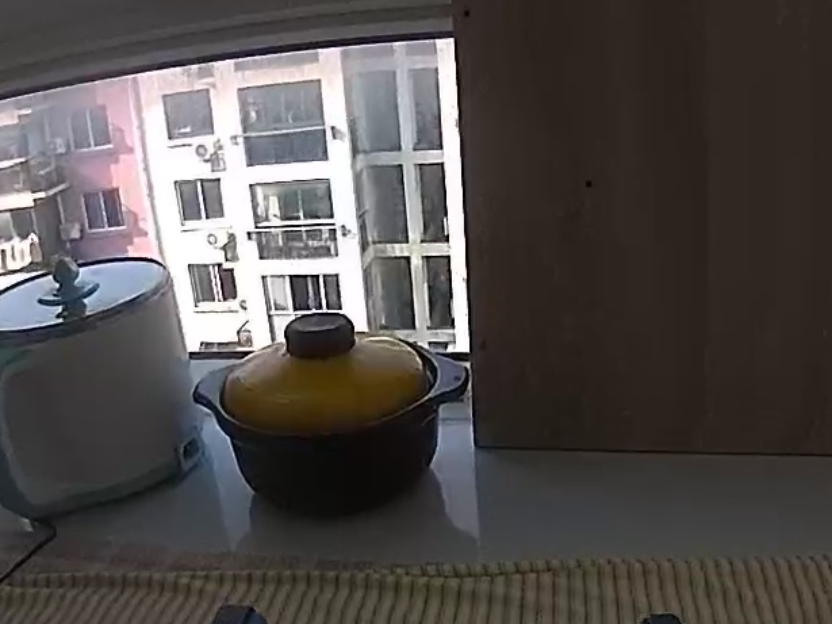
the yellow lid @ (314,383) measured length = 14.5 cm.
